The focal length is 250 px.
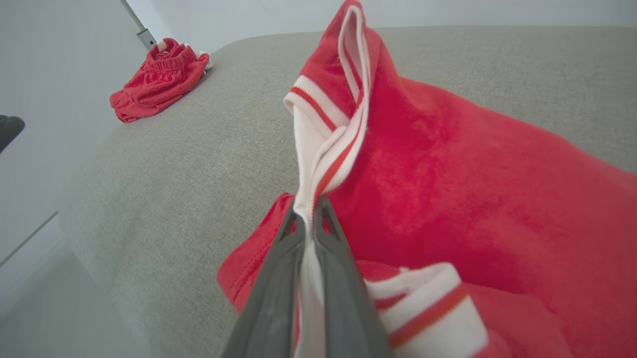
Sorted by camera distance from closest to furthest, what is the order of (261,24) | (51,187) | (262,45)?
(262,45) < (261,24) < (51,187)

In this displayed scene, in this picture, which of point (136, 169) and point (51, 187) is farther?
point (51, 187)

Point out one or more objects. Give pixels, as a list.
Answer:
- garment (448, 188)

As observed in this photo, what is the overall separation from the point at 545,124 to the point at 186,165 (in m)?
0.309

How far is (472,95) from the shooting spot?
7.35 inches

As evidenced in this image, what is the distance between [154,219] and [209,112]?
0.150 meters

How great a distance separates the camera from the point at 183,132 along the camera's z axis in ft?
0.984

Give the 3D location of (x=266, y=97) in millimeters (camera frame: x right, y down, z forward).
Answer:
(-61, -115, 279)

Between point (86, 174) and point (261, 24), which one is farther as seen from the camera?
point (261, 24)

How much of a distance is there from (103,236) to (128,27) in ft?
3.068

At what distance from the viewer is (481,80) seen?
0.195 m

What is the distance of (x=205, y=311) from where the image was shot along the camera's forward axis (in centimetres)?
16.2

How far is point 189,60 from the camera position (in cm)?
38.3

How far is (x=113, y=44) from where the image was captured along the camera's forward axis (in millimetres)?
789

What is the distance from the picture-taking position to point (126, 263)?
219 mm

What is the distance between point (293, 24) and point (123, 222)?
59.6 cm

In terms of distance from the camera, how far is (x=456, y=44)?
0.791ft

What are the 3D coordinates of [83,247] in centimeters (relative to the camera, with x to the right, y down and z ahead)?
(-27.0, 5.8, 26.7)
